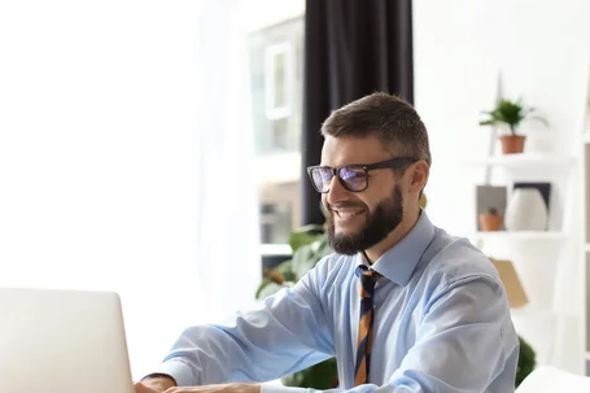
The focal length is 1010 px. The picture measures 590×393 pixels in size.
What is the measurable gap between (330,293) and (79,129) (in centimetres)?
204

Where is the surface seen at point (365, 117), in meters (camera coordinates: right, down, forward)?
(0.13, -0.15, 1.95)

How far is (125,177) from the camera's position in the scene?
157 inches

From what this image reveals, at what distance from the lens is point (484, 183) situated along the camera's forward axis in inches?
158

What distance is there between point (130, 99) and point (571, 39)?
169cm

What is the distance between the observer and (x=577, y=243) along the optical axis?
11.9 feet

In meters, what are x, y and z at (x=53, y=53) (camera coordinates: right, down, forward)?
(-0.92, -0.55, 3.85)

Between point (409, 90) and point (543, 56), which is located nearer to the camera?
point (543, 56)

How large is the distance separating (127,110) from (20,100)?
0.44 meters

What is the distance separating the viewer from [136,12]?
4.04 meters

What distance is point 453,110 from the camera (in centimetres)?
420

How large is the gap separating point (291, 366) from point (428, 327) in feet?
1.72

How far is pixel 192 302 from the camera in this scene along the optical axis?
4096 mm

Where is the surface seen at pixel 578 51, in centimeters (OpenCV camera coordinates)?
(102, -52, 366)

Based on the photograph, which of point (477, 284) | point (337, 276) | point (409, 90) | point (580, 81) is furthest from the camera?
point (409, 90)

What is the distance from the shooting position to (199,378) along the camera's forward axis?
188cm

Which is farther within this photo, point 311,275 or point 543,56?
point 543,56

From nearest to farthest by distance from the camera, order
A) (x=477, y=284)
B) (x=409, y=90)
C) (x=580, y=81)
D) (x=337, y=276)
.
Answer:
(x=477, y=284) → (x=337, y=276) → (x=580, y=81) → (x=409, y=90)

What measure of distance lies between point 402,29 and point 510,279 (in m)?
1.47

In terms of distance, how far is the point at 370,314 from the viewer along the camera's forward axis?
1946mm

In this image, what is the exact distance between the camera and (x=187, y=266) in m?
4.09

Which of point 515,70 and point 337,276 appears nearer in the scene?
point 337,276

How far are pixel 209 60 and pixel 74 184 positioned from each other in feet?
2.54
